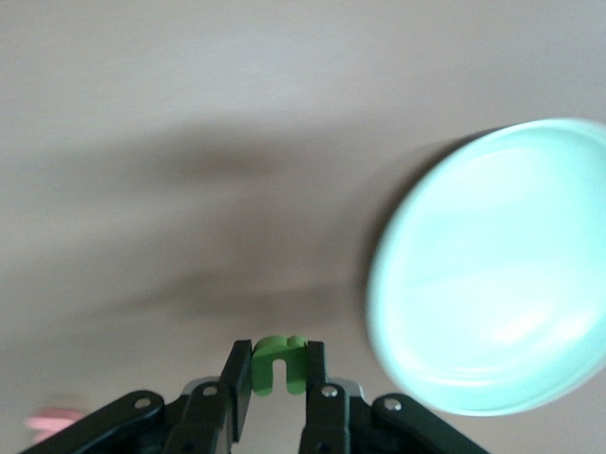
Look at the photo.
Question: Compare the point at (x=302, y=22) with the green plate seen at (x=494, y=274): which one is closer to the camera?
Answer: the point at (x=302, y=22)

